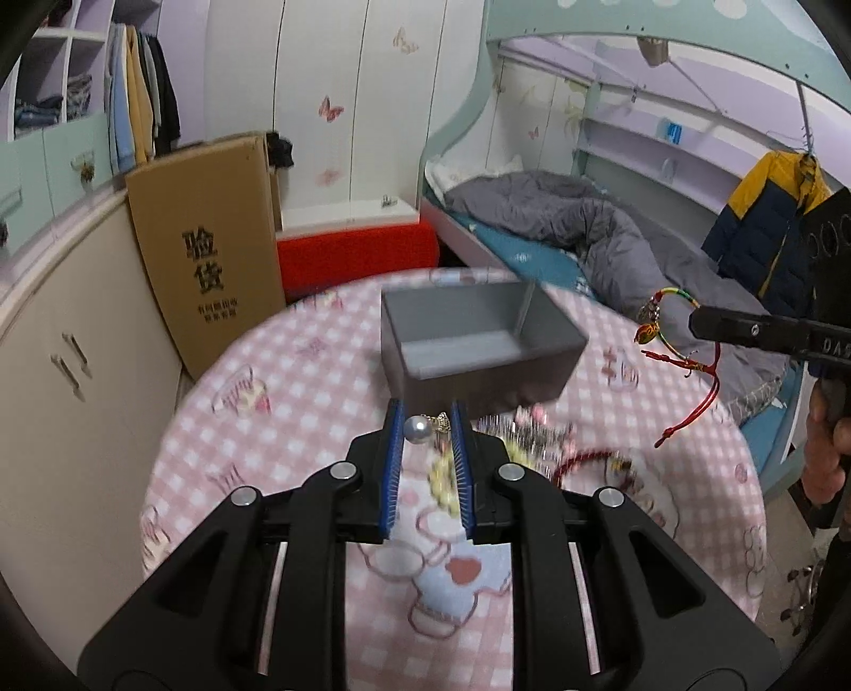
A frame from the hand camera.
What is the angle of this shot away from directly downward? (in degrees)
48

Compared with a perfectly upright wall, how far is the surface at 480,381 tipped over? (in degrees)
0

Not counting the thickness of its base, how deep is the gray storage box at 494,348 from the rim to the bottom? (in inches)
2.4

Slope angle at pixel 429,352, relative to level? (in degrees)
2

